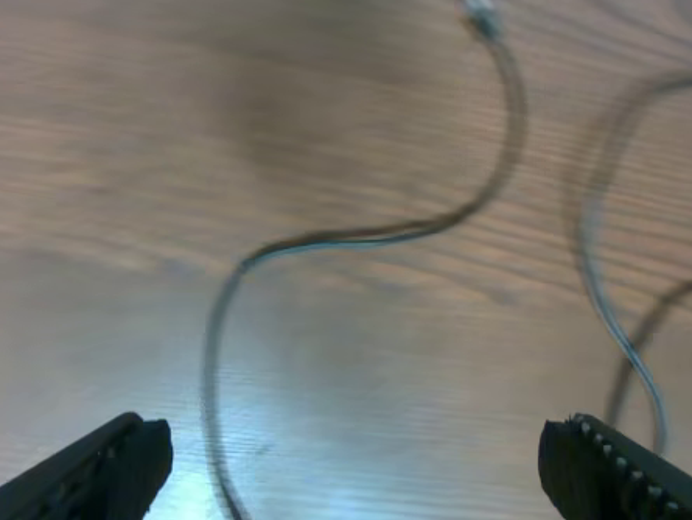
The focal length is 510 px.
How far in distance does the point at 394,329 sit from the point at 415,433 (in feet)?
0.24

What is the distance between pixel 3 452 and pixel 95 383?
6.4cm

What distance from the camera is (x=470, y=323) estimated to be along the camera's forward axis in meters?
0.35

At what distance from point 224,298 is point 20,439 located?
5.71 inches

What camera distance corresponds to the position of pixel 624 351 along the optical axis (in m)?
0.36

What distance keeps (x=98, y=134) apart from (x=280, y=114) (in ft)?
0.37

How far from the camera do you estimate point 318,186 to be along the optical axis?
0.33 metres

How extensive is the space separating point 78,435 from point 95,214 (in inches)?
5.31

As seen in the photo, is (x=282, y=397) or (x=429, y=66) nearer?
(x=282, y=397)

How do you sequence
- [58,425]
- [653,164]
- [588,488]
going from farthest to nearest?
[653,164], [58,425], [588,488]

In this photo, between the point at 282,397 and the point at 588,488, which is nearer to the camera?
the point at 588,488

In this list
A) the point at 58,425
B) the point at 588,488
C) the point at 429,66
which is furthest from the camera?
the point at 429,66

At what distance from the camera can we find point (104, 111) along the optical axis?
1.036 ft

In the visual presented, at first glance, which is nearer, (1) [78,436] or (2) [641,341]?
(1) [78,436]

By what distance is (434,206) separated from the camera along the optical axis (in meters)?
0.34

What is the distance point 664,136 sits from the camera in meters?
0.37

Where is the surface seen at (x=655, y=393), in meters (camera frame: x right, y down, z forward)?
(0.230, 0.099, 0.365)

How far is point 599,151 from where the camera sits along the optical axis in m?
0.36

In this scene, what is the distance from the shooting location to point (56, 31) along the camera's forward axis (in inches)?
12.32

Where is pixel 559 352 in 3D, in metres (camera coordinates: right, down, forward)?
(0.152, 0.066, 0.355)

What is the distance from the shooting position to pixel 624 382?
1.189 ft

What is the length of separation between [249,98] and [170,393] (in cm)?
19.3

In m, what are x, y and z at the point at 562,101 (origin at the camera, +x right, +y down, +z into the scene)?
(0.157, -0.114, 0.362)
